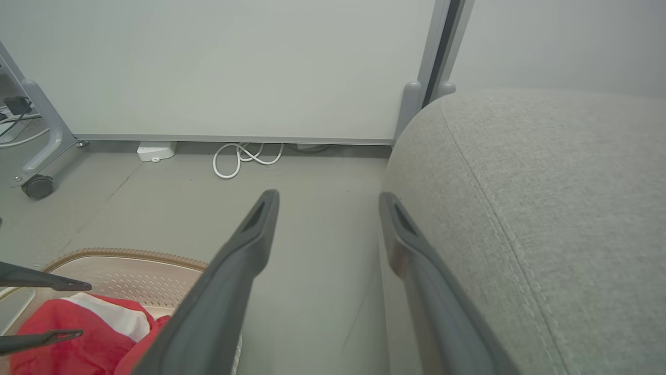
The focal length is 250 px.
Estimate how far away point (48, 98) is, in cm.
62.6
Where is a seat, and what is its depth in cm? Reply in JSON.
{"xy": [546, 208], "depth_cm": 16.1}
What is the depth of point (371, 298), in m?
0.47
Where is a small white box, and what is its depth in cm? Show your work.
Pixel: (156, 151)
Edges: (137, 151), (174, 152)
Span in the image = √((174 − 137)² + (152 − 151)²) = 37 px
Actual span ≈ 10.1 cm
Depth = focal length × actual span ÷ span in the image = 250 × 10.1 ÷ 37 = 68.2 cm
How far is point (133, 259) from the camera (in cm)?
35.0
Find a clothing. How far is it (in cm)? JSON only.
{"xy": [94, 348], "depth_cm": 30.6}
